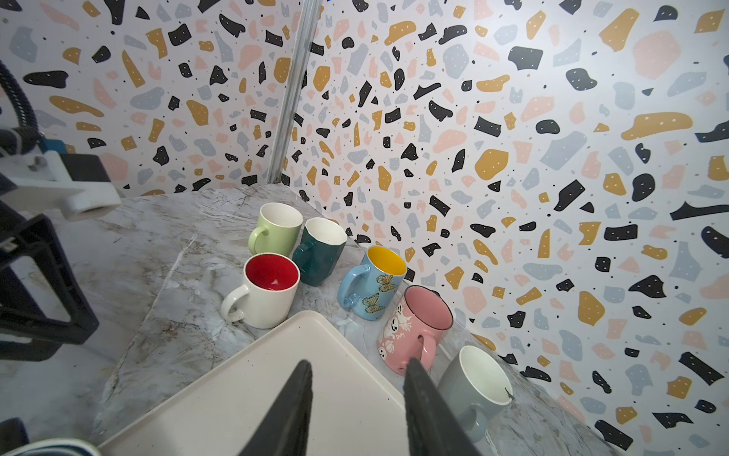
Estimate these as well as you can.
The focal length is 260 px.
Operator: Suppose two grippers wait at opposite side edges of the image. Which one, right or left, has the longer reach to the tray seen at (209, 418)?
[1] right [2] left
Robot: 1
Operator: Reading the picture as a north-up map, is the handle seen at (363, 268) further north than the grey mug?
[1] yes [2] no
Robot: 1
